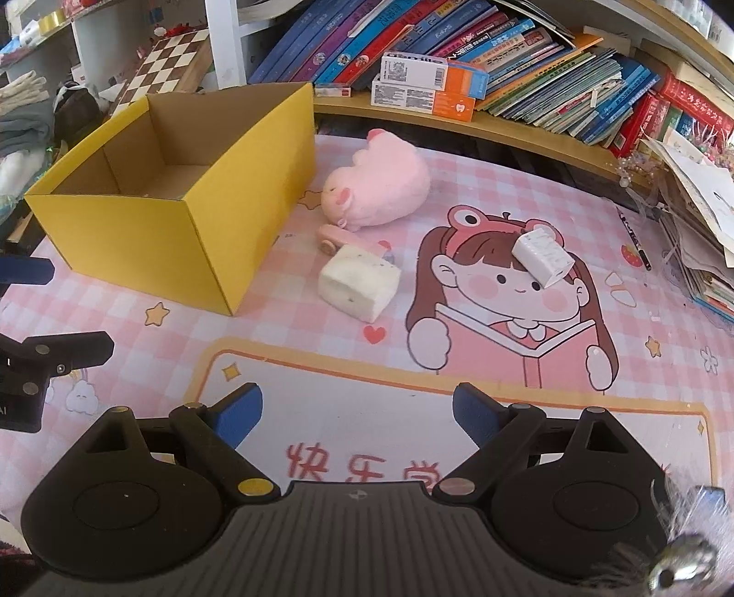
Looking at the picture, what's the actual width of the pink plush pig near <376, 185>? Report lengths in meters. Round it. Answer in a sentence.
From the image, the width of the pink plush pig near <376, 185> is estimated at 0.07m.
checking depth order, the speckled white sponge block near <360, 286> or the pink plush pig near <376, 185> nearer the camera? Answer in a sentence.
In the comparison between the speckled white sponge block near <360, 286> and the pink plush pig near <376, 185>, the closer to the camera is the speckled white sponge block.
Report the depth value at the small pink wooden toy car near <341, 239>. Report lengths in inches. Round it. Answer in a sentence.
The camera is separated from the small pink wooden toy car near <341, 239> by 11in.
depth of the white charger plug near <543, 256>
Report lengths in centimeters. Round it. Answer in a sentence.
Seen from the camera, the white charger plug near <543, 256> lies at a depth of 28cm.
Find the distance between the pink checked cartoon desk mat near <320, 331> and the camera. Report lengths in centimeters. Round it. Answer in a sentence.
The depth of the pink checked cartoon desk mat near <320, 331> is 26cm.
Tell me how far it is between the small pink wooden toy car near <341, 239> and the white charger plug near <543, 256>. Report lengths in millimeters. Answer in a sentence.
A string stretched from the small pink wooden toy car near <341, 239> to the white charger plug near <543, 256> would measure 187mm.
